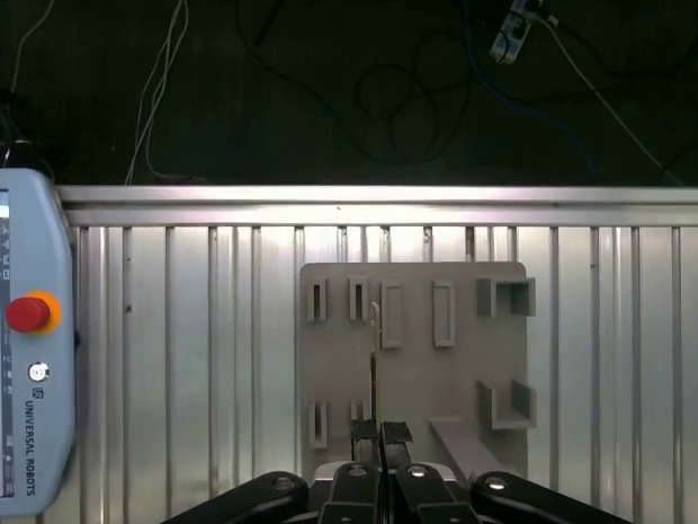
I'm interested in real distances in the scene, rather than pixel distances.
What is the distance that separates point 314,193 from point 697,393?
40.9 cm

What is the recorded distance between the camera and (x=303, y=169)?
1246 mm

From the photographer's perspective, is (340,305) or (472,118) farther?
(472,118)

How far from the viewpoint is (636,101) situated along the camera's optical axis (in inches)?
50.17

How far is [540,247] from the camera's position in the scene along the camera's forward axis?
0.419 m

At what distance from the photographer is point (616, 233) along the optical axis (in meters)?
0.422

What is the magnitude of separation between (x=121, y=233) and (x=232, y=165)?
87.5 cm

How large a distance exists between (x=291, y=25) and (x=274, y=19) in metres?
0.050

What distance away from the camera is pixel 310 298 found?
1.258 ft

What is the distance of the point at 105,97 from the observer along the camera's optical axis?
125.1 centimetres

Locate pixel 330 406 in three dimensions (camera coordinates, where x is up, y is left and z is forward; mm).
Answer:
(-131, 17, 403)

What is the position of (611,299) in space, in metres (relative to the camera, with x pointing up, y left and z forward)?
(-0.035, -0.249, 0.419)

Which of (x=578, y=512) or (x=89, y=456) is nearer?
(x=578, y=512)

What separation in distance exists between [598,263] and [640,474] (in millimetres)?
204

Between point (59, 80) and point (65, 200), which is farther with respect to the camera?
point (59, 80)

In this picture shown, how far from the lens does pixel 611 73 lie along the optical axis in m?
1.276

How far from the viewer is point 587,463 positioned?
1.354 feet

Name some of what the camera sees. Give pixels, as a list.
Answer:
- ram stick (375, 354)
